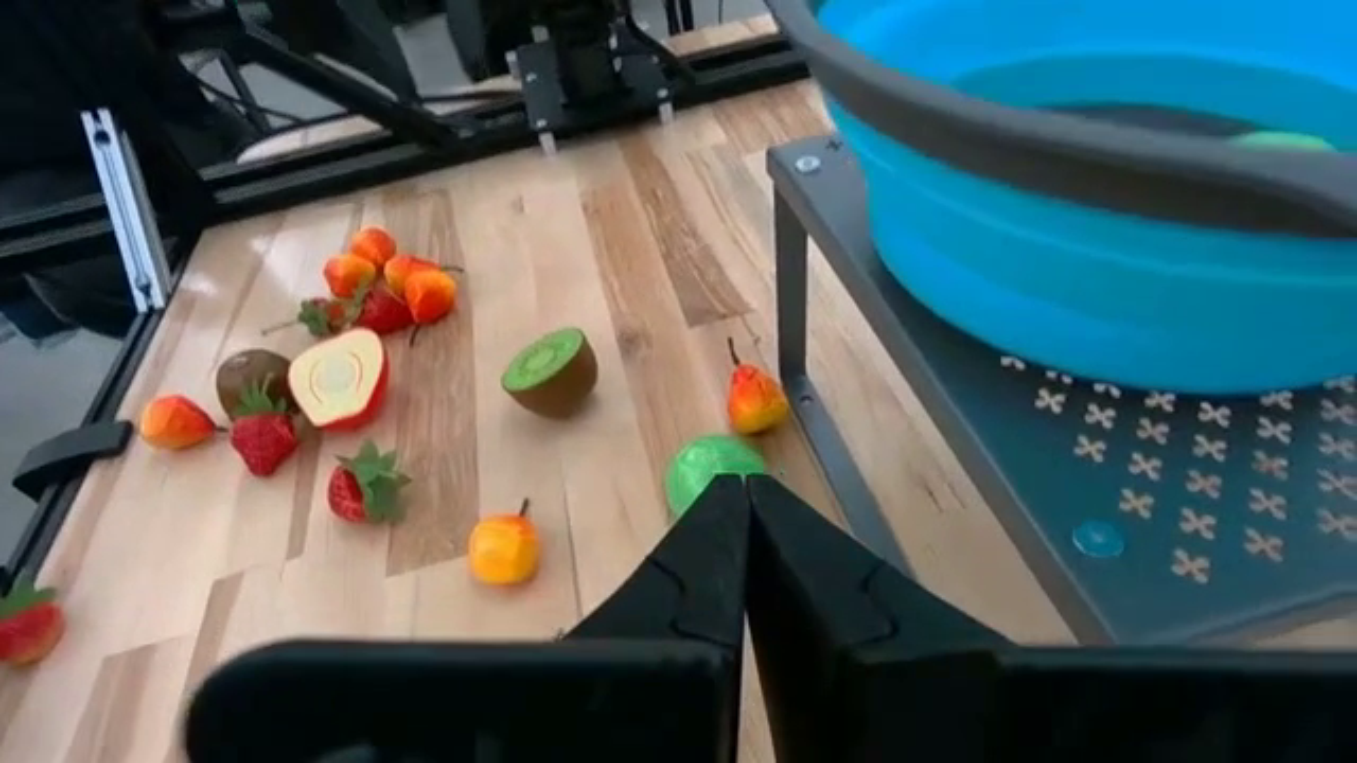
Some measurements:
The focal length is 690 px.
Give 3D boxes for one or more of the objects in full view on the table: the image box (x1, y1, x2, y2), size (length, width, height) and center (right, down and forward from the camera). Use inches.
- orange yellow pear: [469, 498, 541, 585]; [1.8, 1.1, 1.0]; [-2.9, 2.8, 12.4] in
- orange yellow pear: [727, 339, 789, 434]; [1.6, 1.1, 1.0]; [1.6, 0.3, 13.9] in
- halved kiwi: [500, 326, 598, 418]; [1.9, 1.5, 1.6]; [-2.7, 0.0, 14.7] in

